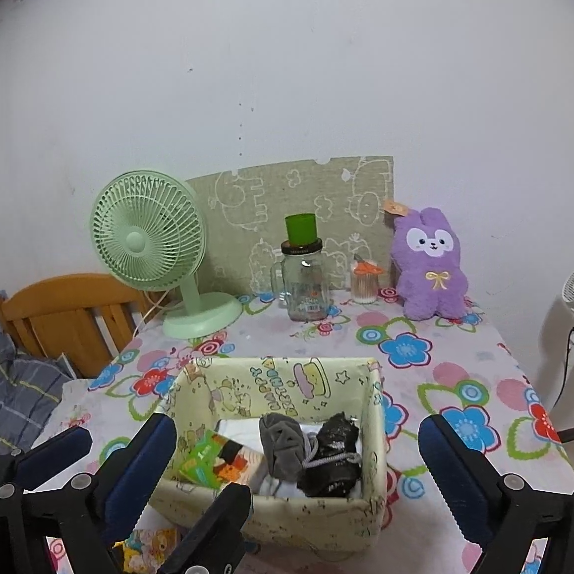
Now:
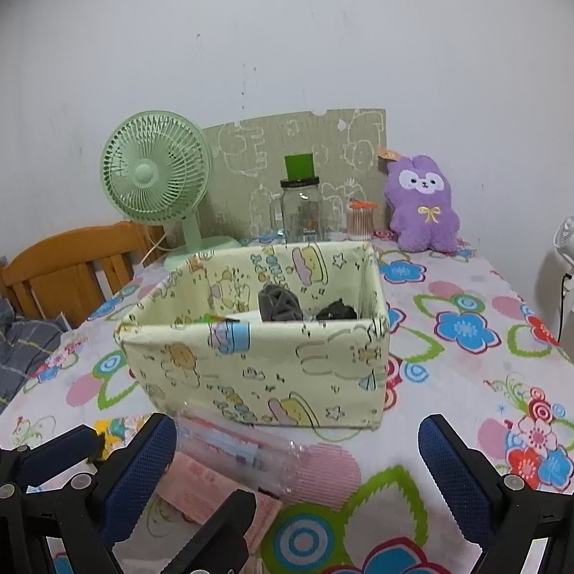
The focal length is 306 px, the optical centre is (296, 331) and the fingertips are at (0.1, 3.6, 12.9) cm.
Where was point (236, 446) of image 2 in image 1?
[244, 572]
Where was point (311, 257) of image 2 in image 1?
[313, 373]
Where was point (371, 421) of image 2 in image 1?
[365, 547]
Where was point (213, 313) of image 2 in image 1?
[215, 422]
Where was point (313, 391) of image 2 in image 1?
[312, 535]
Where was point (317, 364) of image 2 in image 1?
[317, 524]
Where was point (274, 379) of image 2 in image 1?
[277, 528]
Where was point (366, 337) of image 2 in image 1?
[362, 515]
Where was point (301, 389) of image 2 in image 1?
[301, 534]
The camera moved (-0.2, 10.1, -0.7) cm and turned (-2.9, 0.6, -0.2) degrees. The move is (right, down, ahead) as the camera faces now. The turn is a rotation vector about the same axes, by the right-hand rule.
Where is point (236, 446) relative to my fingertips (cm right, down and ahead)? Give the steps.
In image 1: (244, 572)
Lens distortion: too large to triangulate
Depth by eye ≈ 19.9 cm
Right of the camera ≈ -4.2 cm
Down from the camera ≈ 8.0 cm
Offset = (right, down, depth) - fingertips = (-4.2, 8.0, 19.9) - (0.1, 3.6, 12.9) = (-4.3, 4.4, 7.0) cm
Between the fingers? no
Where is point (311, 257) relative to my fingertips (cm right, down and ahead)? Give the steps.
In image 1: (313, 373)
Lens distortion: small
Without the rotation = (313, 373) rotated by (2.9, -0.6, 0.2) degrees = (310, 357)
Disparity in y = 357 - 257 = 100 px
Pixels from centre = 357 - 331 = 26 px
Depth = (focal length * move down - pixels from centre * move ahead) / disparity = (306 * 10.1 - 26 * (-0.7)) / 100 = (3090.6 - (-18.2)) / 100 = 3108.8 / 100 = 31.1 cm
Right of the camera ≈ 1.5 cm
Down from the camera ≈ -7.7 cm
Offset = (right, down, depth) - fingertips = (1.5, -7.7, 31.1) - (0.1, 3.6, 12.9) = (1.4, -11.3, 18.2) cm
Between the fingers? no
